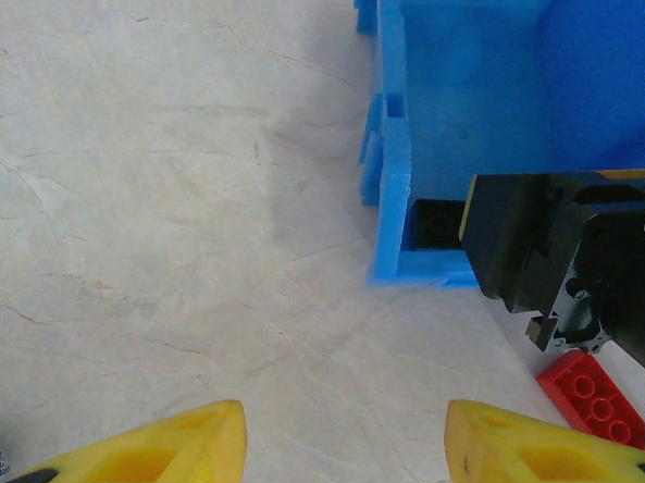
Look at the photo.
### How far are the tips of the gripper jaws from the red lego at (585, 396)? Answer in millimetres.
220 mm

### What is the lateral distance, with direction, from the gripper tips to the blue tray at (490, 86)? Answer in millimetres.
right by 109 mm

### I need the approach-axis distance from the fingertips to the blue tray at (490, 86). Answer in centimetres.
26.8 cm

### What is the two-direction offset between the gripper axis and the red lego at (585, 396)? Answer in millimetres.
right by 145 mm; down by 110 mm

